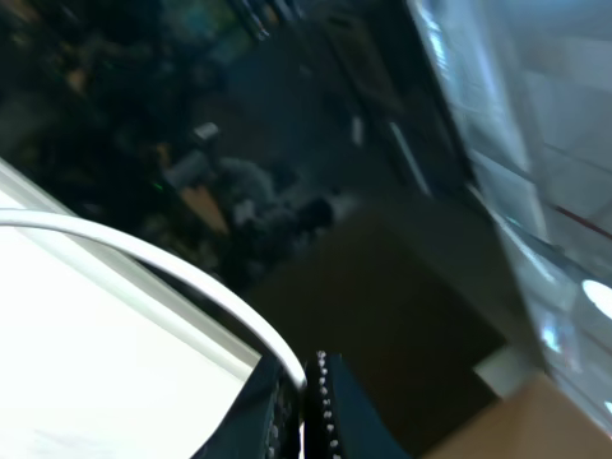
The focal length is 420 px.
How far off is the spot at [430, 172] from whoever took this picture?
72.2 cm.
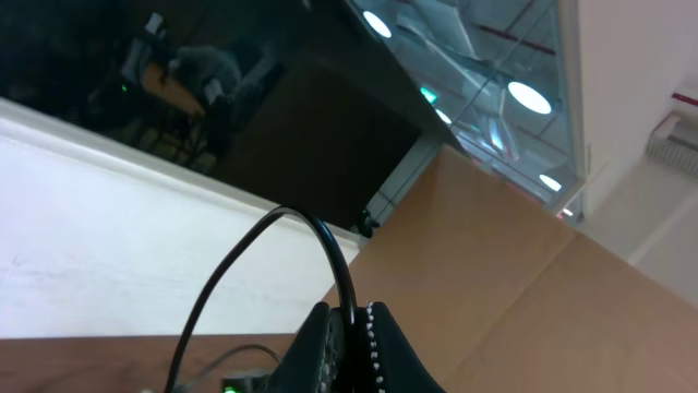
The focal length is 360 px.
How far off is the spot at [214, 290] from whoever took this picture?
81.7 cm.
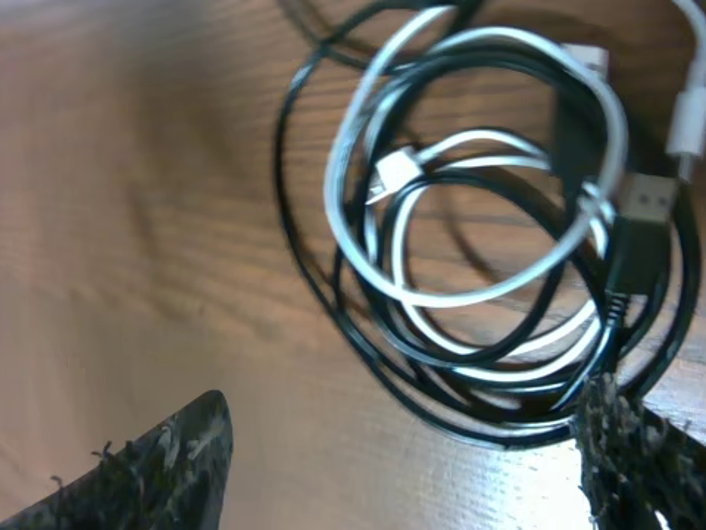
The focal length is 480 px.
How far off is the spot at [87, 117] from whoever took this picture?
34.9 cm.
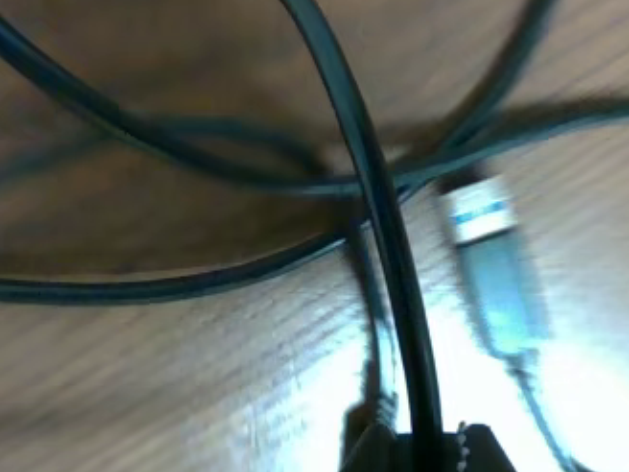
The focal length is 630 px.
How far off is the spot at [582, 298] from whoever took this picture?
13.9 cm.
